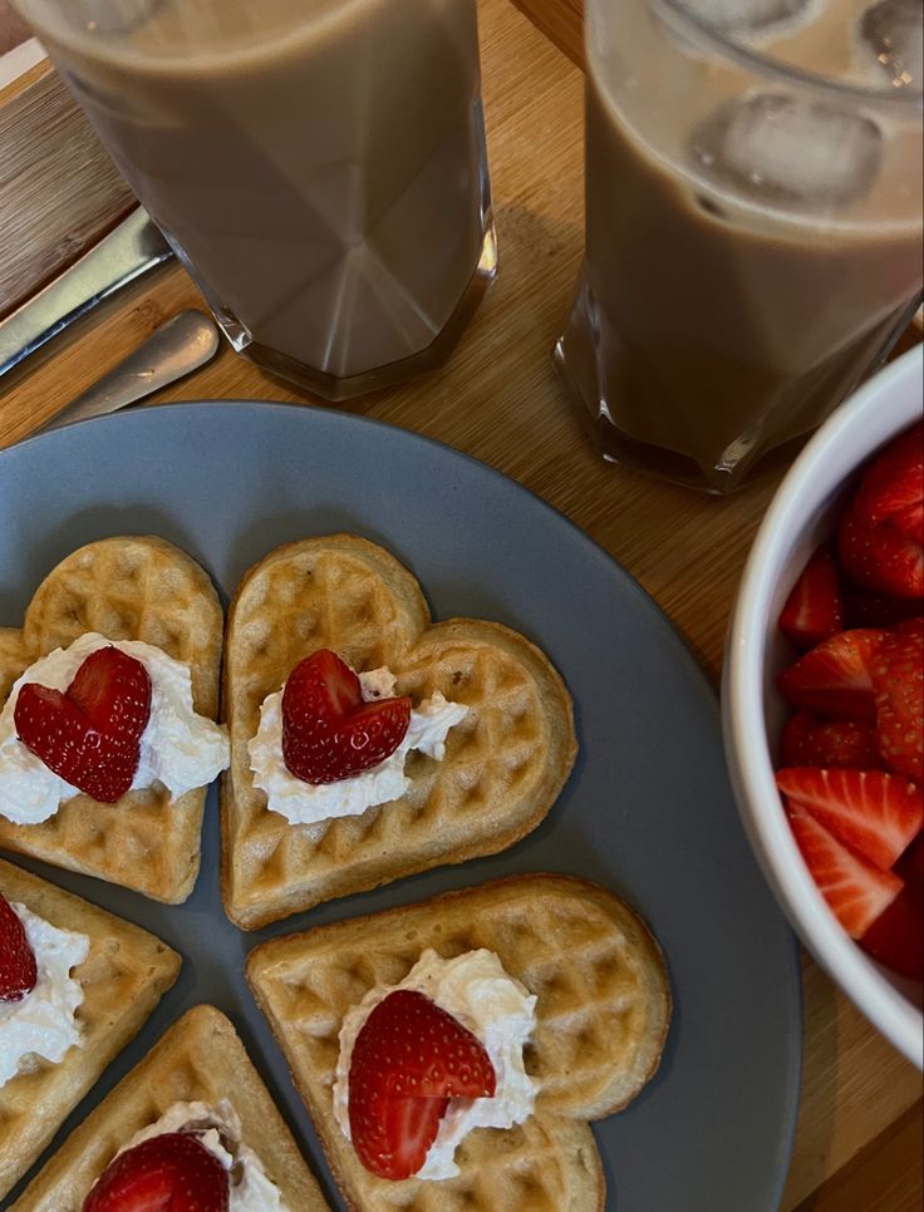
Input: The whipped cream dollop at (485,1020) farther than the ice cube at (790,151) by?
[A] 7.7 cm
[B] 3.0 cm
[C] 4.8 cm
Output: A
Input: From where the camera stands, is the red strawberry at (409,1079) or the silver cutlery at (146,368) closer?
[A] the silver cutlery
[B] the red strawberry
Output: B
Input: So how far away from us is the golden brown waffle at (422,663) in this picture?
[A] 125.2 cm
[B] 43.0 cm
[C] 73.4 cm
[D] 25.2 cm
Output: B
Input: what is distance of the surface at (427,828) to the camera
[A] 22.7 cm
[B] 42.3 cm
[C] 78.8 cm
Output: B
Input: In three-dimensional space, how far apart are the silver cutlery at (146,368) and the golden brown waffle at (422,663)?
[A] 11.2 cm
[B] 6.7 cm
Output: A
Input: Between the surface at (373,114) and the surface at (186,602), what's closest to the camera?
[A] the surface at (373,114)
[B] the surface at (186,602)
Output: A
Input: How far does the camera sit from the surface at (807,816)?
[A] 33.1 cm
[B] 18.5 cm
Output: A
